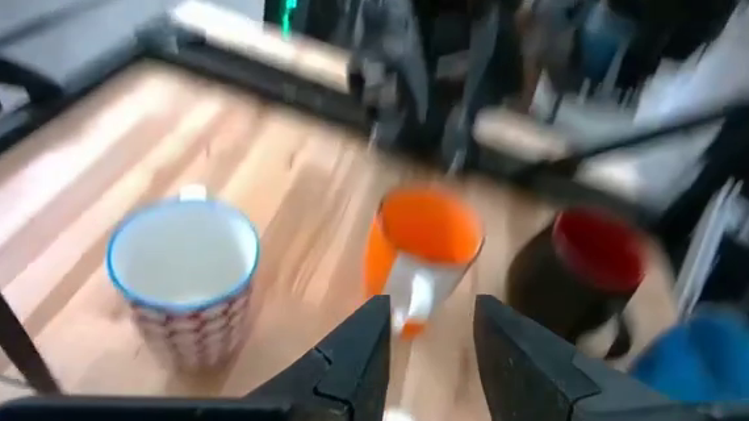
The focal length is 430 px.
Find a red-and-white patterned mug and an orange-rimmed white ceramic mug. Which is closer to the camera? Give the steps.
Red-and-white patterned mug: at (184, 242), depth: about 27.4 cm
Orange-rimmed white ceramic mug: at (427, 234), depth: about 36.2 cm
Comparison: 27.4 < 36.2
Answer: red-and-white patterned mug
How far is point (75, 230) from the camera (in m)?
0.356
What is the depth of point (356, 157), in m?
0.521
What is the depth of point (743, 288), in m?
0.608
